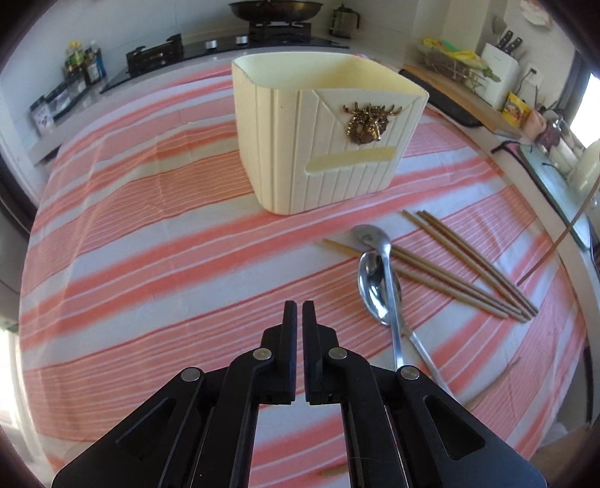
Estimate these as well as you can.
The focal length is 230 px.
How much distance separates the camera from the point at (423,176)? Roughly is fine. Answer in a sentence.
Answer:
In this image, the depth of the point at (423,176) is roughly 27cm.
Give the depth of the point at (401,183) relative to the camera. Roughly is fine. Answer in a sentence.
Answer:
The camera sees the point at (401,183) at a depth of 26cm.
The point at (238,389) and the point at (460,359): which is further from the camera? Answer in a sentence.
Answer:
Between the point at (238,389) and the point at (460,359), the one lying at greater depth is the point at (460,359).
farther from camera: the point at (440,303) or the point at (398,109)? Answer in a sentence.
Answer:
Depth comparison of the point at (440,303) and the point at (398,109): the farther is the point at (440,303).
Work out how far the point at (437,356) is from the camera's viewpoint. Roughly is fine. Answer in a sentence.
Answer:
Along the camera's viewing axis, the point at (437,356) is 16cm out.
